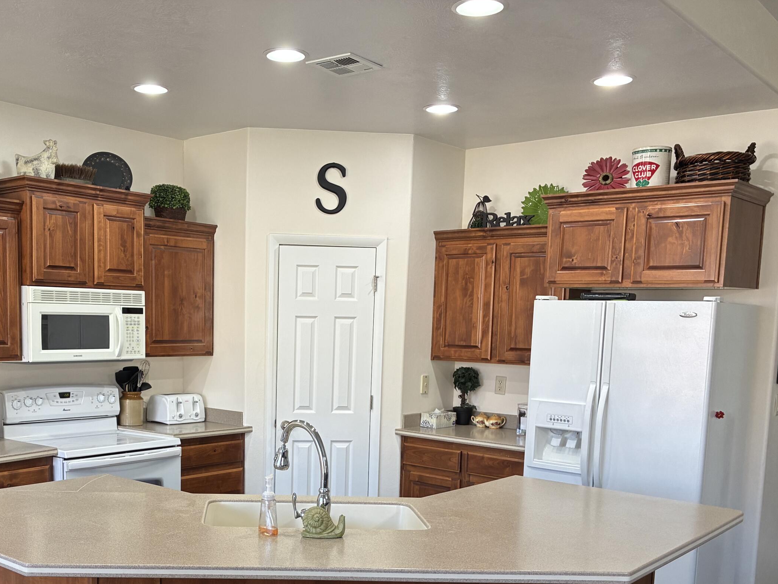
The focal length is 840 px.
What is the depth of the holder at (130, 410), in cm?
528.7
